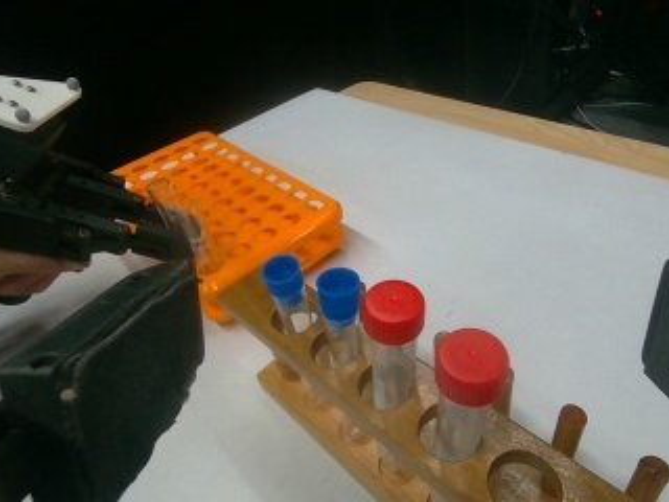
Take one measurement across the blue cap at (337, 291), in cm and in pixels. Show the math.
Physical size ≈ 2.0 cm
Opposite edges: (337, 268), (337, 323)
Size in pixels = 323 - 268 = 55 px
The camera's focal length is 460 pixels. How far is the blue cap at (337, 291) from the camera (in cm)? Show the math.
Depth = focal length * physical size / size in pixels = 460 * 2.0 / 55 = 16.7 cm
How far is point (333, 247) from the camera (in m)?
0.36
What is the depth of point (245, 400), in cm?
28.3
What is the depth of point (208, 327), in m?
0.34
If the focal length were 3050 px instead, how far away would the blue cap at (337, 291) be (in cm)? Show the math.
Depth = focal length * physical size / size in pixels = 3050 * 2.0 / 55 = 110.9 cm
